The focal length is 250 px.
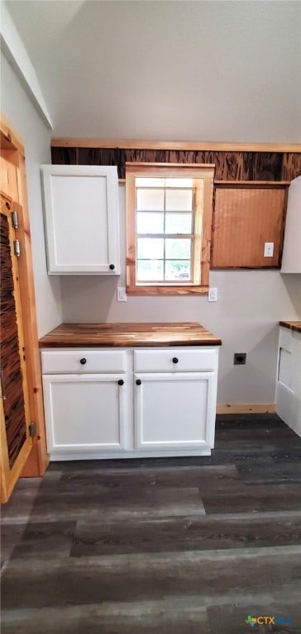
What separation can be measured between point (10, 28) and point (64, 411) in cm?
208

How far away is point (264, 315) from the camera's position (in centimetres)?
225

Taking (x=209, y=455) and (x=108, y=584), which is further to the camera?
(x=209, y=455)

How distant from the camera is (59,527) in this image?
1.30 m

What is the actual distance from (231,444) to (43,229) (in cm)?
210

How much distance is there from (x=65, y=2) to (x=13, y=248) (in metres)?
1.23

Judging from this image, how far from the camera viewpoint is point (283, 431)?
82.9 inches

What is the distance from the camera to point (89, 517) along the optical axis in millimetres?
1355

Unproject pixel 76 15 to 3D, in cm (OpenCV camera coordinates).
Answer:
(-38, -154, 129)

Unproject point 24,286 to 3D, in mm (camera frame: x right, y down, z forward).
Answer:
(-714, -171, 1429)

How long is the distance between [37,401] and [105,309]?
0.88 metres

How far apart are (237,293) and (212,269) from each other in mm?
309

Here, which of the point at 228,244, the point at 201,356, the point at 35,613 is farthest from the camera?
the point at 228,244

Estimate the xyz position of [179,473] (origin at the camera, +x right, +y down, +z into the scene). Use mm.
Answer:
(193, 1030, 1659)

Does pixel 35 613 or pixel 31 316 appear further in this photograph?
pixel 31 316

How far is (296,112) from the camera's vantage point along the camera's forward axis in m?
1.76

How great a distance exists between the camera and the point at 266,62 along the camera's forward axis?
1.49m

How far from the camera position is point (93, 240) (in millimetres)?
1756

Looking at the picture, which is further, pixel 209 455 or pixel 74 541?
pixel 209 455

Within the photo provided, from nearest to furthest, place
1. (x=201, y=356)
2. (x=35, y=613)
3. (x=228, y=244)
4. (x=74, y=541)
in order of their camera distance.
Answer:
1. (x=35, y=613)
2. (x=74, y=541)
3. (x=201, y=356)
4. (x=228, y=244)

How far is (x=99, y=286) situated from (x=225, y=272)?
1.07 metres

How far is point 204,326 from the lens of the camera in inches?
87.7

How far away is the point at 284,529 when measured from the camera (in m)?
1.30
